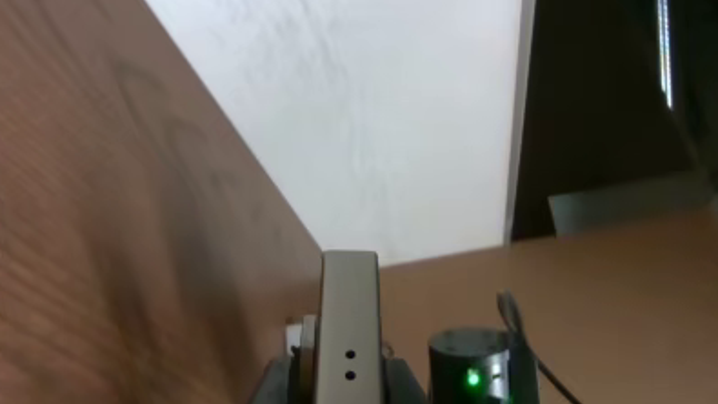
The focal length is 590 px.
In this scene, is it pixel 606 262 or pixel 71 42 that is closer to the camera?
pixel 71 42

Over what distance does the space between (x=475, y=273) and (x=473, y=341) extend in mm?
805

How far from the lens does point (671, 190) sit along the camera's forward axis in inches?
47.68

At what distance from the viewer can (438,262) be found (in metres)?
1.230

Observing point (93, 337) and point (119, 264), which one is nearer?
point (93, 337)

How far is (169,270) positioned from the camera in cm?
50.1

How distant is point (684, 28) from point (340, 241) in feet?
8.441

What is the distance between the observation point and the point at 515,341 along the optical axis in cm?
40.3

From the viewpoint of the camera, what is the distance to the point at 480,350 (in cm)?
38.7

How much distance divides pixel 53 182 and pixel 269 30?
11.80 inches

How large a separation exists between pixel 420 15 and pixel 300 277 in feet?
1.625

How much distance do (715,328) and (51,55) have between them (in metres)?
1.105

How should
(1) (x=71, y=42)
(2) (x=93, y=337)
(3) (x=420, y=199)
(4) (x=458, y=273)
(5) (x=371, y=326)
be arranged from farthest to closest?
(4) (x=458, y=273) > (3) (x=420, y=199) > (1) (x=71, y=42) > (2) (x=93, y=337) > (5) (x=371, y=326)

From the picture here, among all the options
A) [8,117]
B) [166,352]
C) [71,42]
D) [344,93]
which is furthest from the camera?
[344,93]

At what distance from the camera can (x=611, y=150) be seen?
50.40 inches

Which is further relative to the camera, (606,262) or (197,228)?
(606,262)

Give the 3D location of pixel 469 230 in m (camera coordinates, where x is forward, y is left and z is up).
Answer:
(1.143, -0.213, -0.053)

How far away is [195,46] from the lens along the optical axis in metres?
0.602

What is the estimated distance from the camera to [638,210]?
1.201m

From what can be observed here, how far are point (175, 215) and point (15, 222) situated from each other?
0.680 feet

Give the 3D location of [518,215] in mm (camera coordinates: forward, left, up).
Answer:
(1226, -330, -27)

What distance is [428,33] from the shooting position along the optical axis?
2.061 ft

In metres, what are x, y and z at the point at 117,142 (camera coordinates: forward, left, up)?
(0.448, 0.185, 0.045)
